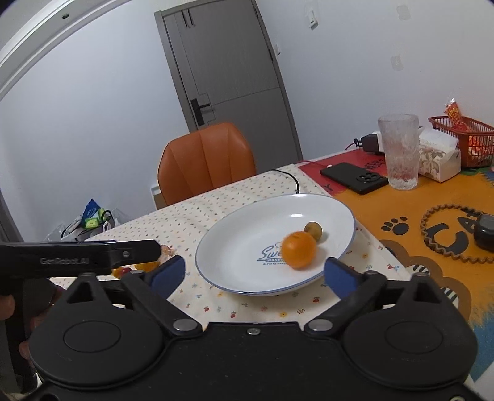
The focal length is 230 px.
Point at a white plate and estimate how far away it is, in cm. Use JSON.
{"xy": [237, 255], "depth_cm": 31.5}
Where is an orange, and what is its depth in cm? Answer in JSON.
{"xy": [299, 245], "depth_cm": 24.8}
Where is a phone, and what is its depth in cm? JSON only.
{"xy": [362, 181], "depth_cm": 39.8}
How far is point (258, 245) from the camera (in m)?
0.322
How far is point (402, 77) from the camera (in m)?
0.585
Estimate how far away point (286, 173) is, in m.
0.571
